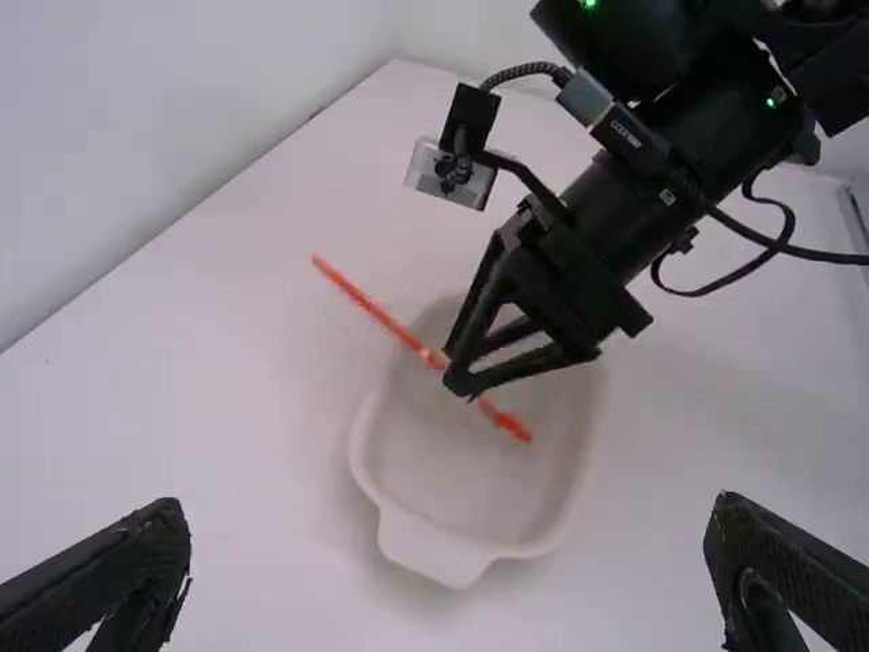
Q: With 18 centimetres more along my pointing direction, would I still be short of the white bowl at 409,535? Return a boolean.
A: false
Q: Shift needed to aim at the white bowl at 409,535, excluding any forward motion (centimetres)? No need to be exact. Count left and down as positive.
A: (2, 14)
